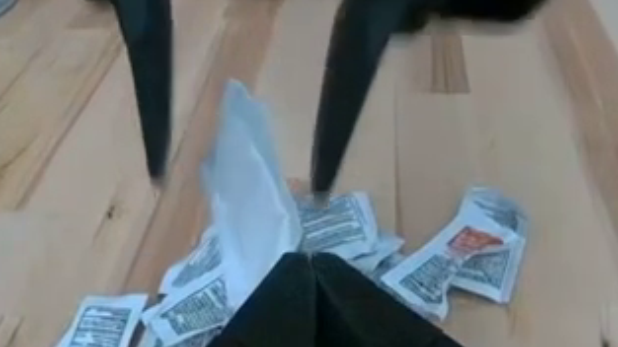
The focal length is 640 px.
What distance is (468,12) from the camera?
0.686ft

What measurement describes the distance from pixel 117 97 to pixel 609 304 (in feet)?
1.014

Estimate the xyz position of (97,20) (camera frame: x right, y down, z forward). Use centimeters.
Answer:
(-17.5, -12.7, 51.6)

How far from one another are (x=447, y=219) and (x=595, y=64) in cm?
16.6

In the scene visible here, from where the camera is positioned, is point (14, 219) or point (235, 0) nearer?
point (14, 219)

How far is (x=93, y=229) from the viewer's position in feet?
1.053

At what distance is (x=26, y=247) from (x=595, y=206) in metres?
0.276

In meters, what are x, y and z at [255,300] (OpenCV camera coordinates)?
(-0.007, 0.017, 0.085)

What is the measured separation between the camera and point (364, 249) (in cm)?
28.0

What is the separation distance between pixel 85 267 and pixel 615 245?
0.787 feet

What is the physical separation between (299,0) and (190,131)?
0.583ft

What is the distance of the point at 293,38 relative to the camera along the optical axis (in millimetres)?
460

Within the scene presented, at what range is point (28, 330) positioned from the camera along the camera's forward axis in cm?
27.3

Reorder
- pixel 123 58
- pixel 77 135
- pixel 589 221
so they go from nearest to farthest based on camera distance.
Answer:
pixel 589 221 < pixel 77 135 < pixel 123 58

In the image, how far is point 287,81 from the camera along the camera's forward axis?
41.5 cm

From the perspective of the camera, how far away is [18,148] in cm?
38.3

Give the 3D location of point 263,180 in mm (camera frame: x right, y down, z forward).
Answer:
(-13, 2, 173)

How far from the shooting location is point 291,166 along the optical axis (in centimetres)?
34.7

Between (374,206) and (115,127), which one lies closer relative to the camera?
(374,206)

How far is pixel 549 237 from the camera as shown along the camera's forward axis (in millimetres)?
292

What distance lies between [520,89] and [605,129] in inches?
2.14

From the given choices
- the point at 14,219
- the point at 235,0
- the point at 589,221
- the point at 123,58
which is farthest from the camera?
the point at 235,0

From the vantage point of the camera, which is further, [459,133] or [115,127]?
[115,127]
